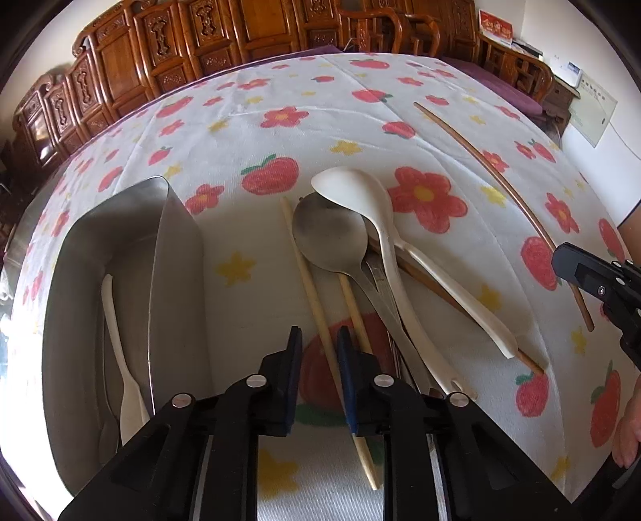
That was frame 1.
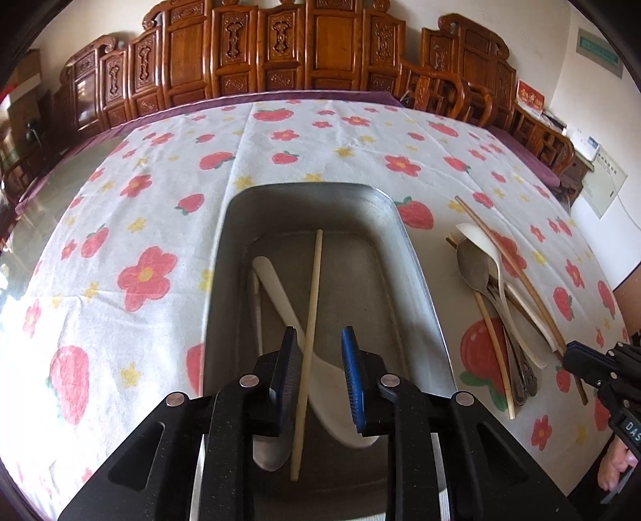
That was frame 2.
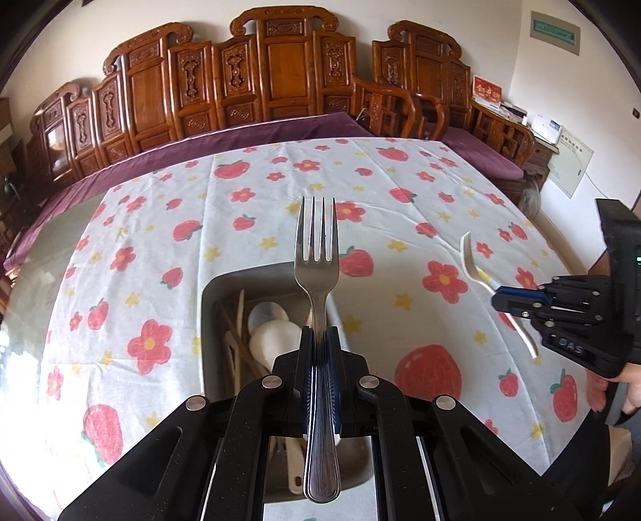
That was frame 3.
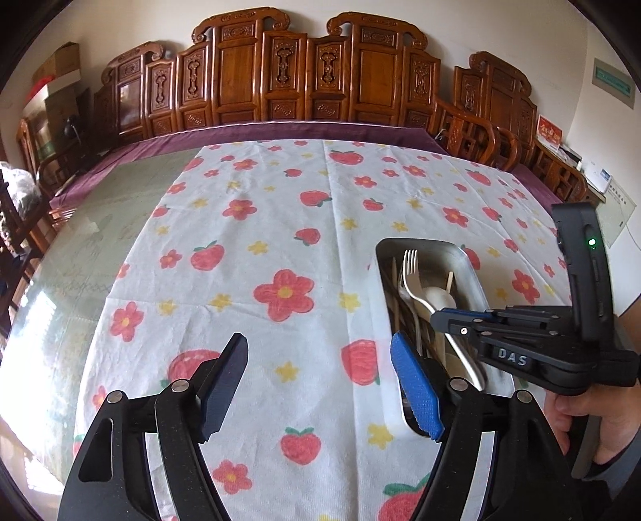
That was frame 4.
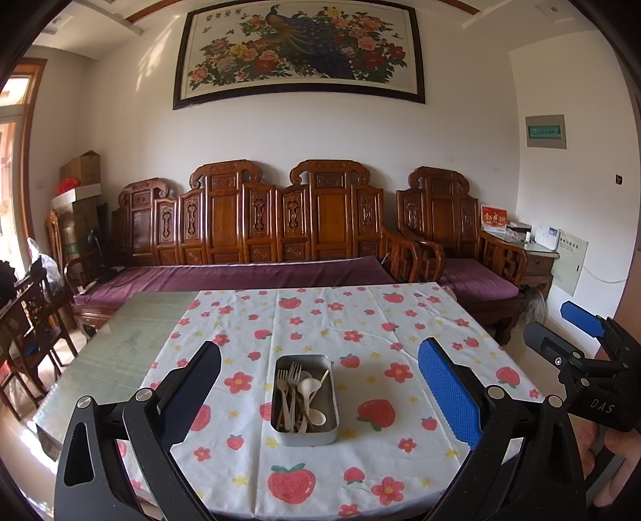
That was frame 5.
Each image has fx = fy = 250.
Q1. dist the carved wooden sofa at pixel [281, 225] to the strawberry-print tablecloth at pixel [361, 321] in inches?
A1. about 38.9 inches

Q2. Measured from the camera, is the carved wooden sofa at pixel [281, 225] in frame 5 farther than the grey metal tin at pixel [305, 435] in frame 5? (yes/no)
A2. yes

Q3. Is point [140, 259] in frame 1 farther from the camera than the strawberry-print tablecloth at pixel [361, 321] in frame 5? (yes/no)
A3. no

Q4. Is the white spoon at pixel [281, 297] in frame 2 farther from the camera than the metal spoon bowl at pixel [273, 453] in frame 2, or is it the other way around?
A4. the white spoon

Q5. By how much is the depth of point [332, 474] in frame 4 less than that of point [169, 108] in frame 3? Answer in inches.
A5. 26.3 inches

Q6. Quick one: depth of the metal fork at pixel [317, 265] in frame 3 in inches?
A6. about 5.9 inches

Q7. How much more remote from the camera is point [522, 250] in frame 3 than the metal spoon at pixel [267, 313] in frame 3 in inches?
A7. about 4.2 inches

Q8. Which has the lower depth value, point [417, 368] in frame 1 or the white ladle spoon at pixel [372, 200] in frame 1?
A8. point [417, 368] in frame 1

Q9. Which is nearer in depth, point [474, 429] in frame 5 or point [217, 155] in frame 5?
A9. point [474, 429] in frame 5

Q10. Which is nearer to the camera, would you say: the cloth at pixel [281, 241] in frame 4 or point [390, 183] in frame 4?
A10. the cloth at pixel [281, 241] in frame 4

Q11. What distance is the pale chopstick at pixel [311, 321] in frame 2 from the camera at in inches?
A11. about 6.7 inches

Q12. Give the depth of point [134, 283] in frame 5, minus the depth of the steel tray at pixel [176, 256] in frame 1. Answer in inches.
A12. 43.5 inches

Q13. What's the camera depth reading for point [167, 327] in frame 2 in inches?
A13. about 6.4 inches

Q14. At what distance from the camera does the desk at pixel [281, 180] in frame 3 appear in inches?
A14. about 17.3 inches

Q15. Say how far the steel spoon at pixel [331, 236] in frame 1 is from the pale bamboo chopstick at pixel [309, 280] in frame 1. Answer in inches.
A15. about 1.2 inches

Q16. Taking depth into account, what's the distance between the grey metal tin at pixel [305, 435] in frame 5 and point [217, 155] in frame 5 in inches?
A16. about 66.1 inches

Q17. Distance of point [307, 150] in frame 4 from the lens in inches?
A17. about 21.2 inches

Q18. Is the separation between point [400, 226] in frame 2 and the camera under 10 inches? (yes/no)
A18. yes

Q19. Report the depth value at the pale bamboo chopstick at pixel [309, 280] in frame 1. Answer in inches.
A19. about 5.8 inches

